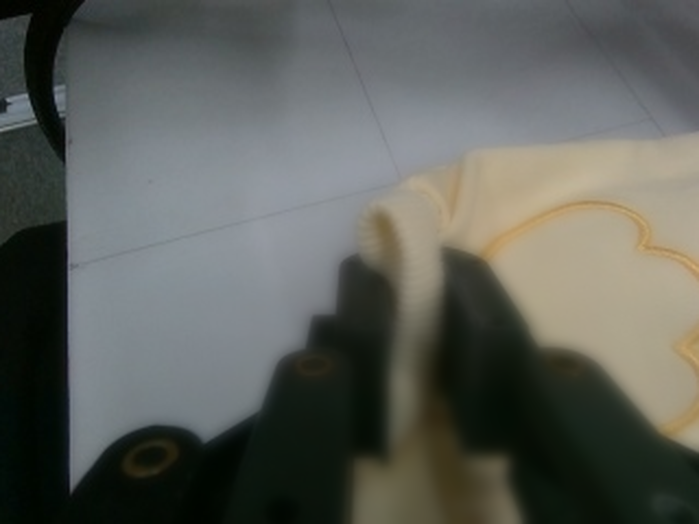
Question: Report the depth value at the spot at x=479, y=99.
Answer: Depth: 17.1 centimetres.

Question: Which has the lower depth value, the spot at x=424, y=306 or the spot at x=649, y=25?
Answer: the spot at x=424, y=306

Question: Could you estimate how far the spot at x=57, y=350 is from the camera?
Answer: Its depth is about 20.0 centimetres.

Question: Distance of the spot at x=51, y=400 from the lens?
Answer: About 19.0 centimetres.

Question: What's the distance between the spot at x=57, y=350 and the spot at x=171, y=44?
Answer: Around 13.3 centimetres, point to point.

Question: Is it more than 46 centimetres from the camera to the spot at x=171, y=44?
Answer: No.

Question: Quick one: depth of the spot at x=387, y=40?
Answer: 18.6 centimetres.

